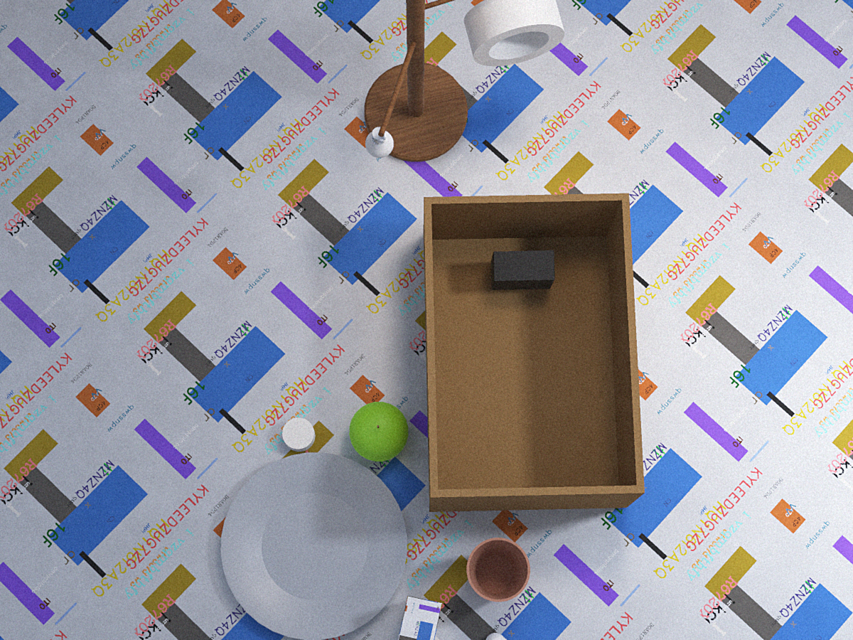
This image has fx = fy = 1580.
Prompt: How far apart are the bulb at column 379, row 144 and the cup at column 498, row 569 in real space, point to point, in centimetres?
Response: 58

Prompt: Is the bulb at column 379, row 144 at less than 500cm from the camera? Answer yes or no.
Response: yes

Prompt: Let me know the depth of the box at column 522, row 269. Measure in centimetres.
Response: 207

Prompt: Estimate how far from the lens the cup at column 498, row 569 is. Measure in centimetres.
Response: 206

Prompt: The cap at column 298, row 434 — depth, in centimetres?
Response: 208

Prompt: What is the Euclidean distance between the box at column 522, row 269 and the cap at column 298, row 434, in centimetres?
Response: 37

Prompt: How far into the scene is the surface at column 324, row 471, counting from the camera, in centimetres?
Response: 208

